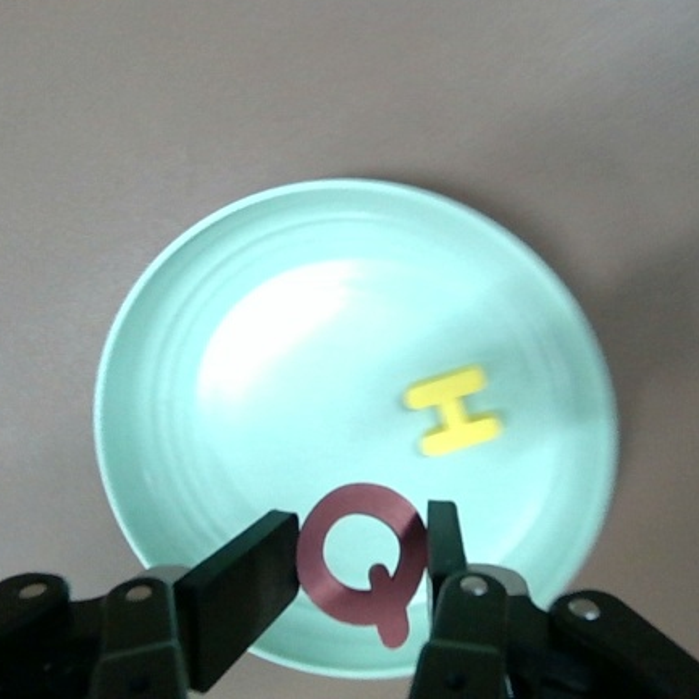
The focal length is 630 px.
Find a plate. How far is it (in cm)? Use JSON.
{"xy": [338, 334], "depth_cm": 25.6}
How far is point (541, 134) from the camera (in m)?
0.24
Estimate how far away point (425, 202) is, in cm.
22.2
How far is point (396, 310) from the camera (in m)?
0.25
